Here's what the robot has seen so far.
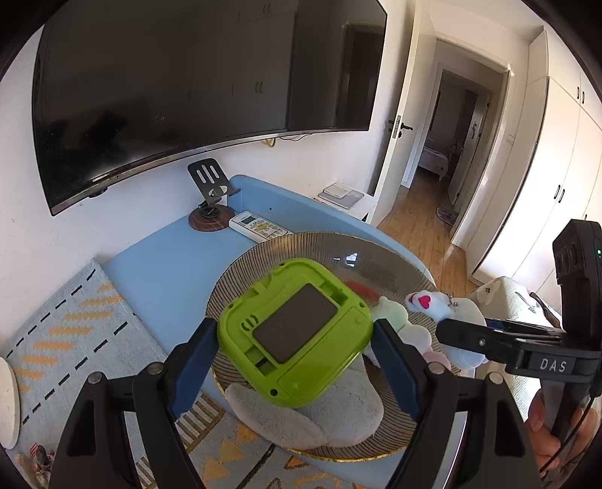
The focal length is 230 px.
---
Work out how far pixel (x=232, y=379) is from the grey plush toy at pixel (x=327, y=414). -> about 3.1 in
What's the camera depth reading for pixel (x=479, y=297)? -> about 37.6 in
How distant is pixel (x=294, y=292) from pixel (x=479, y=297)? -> about 52.3 in
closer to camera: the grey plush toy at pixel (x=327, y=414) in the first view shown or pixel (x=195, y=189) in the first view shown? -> the grey plush toy at pixel (x=327, y=414) in the first view shown
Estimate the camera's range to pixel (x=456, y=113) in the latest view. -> about 125.2 in
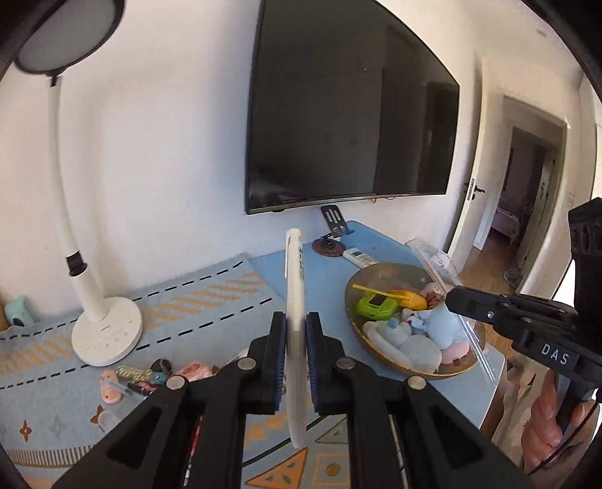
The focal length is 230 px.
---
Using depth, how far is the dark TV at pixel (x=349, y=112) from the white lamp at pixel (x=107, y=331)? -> about 23.9 in
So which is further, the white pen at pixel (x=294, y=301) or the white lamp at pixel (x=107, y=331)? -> the white lamp
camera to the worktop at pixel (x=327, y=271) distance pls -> about 20.9 in
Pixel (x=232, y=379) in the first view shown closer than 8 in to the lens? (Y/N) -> Y
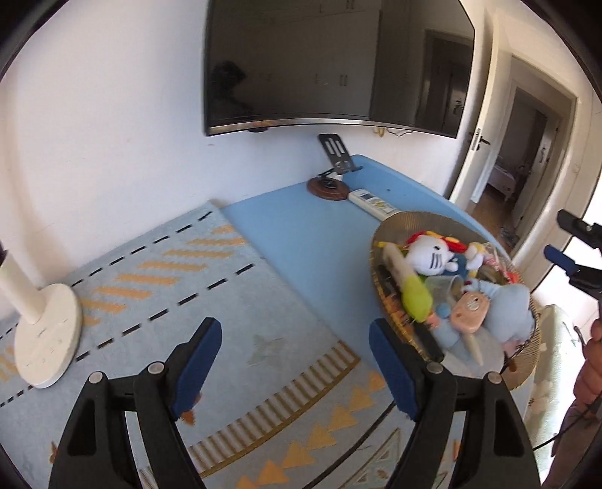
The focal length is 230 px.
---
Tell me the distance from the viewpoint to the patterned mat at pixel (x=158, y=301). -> about 9.2 in
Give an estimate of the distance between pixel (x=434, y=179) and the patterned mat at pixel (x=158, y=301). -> about 55.3 in
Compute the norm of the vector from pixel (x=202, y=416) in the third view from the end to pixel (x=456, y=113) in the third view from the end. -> about 217.8 in
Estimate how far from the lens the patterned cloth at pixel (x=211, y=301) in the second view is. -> about 16.1 in
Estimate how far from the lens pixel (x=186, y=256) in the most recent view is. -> about 11.3 in
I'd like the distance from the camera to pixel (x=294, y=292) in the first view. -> about 4.4 in
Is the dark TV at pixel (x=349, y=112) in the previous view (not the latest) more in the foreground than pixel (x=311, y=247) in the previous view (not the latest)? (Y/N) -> Y
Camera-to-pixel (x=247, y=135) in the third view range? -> about 12.7 in
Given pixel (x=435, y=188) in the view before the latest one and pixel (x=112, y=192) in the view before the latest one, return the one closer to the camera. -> pixel (x=112, y=192) in the view before the latest one
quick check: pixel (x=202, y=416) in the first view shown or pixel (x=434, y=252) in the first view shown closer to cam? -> pixel (x=202, y=416) in the first view shown
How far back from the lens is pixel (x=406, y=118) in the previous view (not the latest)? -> about 19.6 in
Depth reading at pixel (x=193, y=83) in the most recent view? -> about 8.5 in
